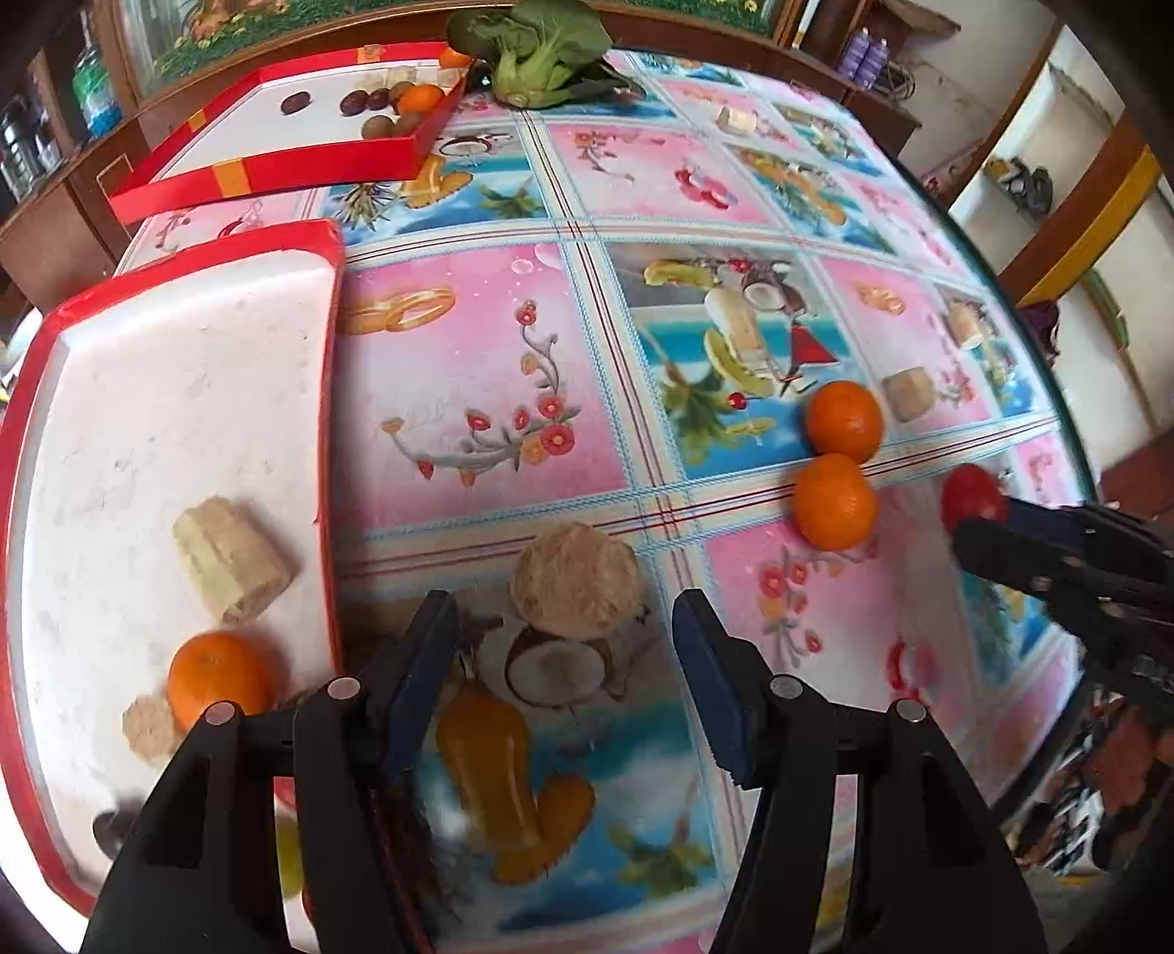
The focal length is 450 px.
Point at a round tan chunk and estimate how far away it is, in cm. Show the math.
Pixel: (577, 584)
Endpoints: (520, 556), (636, 613)
Apparent size = √((636 - 520)² + (613 - 556)²) = 129 px
Actual size ≈ 3.8 cm
Depth = focal length · actual size / apparent size = 450 · 3.8 / 129 = 13.3 cm
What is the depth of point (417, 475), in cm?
15.0
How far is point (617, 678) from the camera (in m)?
0.133
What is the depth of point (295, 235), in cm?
15.3
